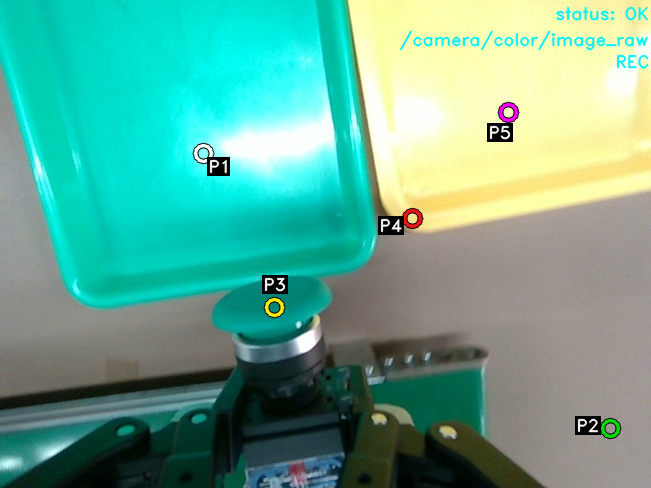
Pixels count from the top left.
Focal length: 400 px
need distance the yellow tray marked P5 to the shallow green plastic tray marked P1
25.1 centimeters
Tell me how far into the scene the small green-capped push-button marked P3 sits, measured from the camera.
13.2 centimeters
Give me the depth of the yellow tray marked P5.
32.1 centimeters
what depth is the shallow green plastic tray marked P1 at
31.9 centimeters
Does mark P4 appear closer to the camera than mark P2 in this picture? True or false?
True
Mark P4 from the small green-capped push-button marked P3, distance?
19.9 centimeters
